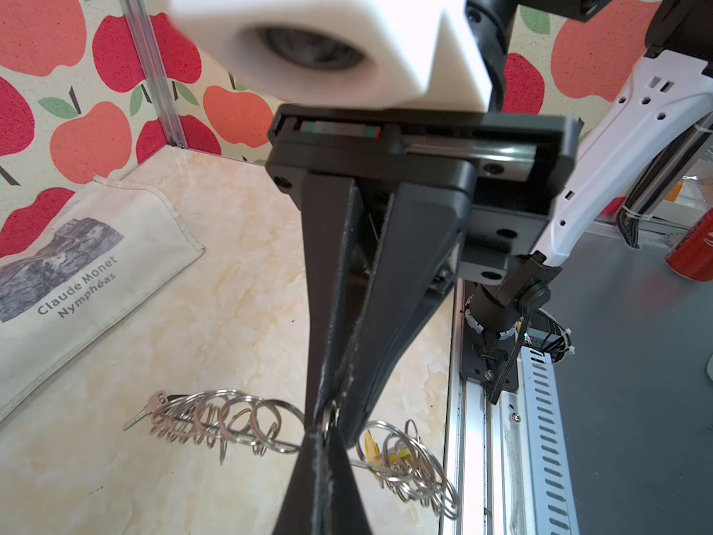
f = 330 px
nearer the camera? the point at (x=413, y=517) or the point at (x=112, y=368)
point at (x=413, y=517)
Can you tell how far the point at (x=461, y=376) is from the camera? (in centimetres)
46
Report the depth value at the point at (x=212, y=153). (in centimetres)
84
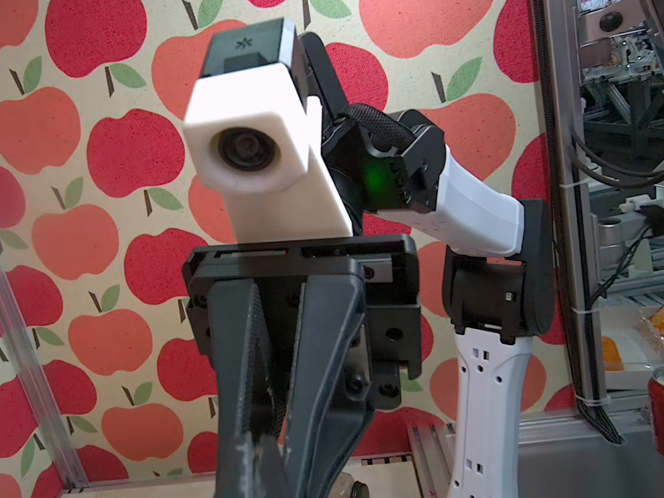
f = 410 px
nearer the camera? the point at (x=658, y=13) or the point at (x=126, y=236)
point at (x=658, y=13)
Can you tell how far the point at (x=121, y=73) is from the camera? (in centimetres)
63
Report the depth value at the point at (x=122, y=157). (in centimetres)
67
